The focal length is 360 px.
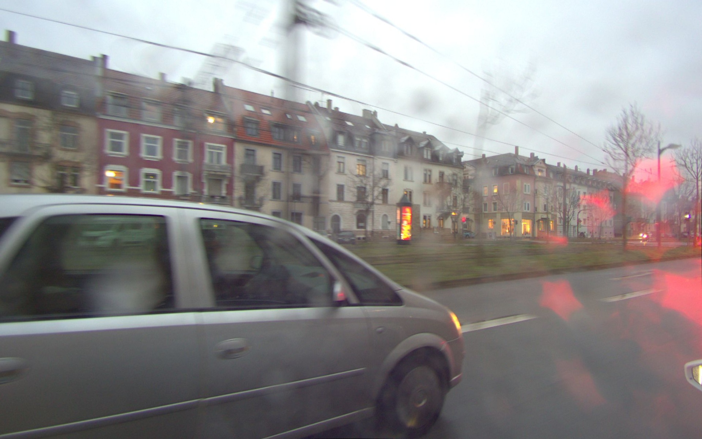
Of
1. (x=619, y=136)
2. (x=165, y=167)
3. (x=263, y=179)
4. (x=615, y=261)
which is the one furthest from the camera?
(x=263, y=179)

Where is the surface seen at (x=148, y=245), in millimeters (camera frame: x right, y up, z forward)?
(-1059, -116, 1856)

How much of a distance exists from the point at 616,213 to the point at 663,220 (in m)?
49.8

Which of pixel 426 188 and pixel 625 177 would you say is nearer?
pixel 625 177

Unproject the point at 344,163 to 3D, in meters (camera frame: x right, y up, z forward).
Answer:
(-1.21, 7.43, 47.31)

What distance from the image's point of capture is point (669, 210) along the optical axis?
55220mm

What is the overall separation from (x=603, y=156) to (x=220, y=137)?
33.6m

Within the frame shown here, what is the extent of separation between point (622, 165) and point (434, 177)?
3763 cm

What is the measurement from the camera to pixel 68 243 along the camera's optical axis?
1723 millimetres

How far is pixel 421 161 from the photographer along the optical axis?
182 ft

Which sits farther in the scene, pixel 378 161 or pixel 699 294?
pixel 378 161

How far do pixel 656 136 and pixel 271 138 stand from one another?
33.8 metres

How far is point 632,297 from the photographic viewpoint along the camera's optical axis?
7693 mm

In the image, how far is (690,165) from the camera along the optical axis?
2773 centimetres

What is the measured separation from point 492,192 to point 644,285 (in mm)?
69880

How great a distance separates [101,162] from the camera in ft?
106

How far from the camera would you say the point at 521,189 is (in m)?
71.4

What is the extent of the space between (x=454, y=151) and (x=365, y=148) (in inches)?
754

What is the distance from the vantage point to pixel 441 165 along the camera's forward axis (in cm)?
5822

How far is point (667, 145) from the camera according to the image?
20649 mm

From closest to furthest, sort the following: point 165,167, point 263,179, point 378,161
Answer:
1. point 165,167
2. point 263,179
3. point 378,161

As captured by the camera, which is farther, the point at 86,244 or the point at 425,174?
the point at 425,174

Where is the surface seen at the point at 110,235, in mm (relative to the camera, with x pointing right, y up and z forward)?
(-1211, -62, 1795)
